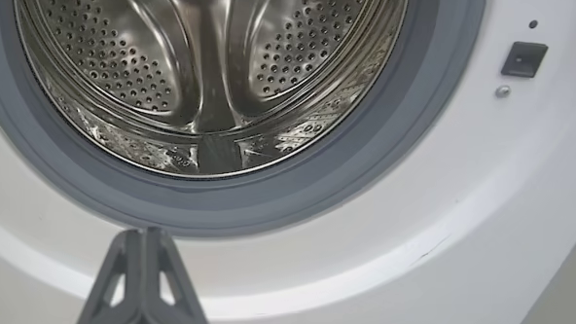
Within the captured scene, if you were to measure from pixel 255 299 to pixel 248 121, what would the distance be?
1.314 ft

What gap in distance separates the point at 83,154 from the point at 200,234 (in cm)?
12.3

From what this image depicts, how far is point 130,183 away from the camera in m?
0.408

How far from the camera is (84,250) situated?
15.51 inches

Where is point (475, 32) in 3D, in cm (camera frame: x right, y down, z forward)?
(11.5, -8.1, 35.5)

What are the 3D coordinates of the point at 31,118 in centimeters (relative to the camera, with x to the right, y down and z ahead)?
(-19.0, -3.6, 33.3)

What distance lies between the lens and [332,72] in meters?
0.767

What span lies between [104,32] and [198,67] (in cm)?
15.1

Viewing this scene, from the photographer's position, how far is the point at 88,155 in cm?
39.8

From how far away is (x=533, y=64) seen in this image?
37.4cm

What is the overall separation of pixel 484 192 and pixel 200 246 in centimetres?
22.3

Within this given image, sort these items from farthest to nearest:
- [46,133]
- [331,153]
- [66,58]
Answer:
[66,58] > [331,153] > [46,133]

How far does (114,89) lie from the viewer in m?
0.733

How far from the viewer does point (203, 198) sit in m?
0.420

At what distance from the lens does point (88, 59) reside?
706mm

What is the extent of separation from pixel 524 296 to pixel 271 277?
213 mm

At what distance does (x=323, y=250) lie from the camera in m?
0.433

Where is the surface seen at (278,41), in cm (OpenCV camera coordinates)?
(-1.7, -17.6, 74.5)

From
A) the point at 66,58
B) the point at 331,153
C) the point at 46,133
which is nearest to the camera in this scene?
the point at 46,133

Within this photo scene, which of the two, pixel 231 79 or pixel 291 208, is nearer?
pixel 291 208

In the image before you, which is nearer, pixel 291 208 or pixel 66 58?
pixel 291 208

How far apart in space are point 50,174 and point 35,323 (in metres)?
0.161

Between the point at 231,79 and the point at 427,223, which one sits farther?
the point at 231,79
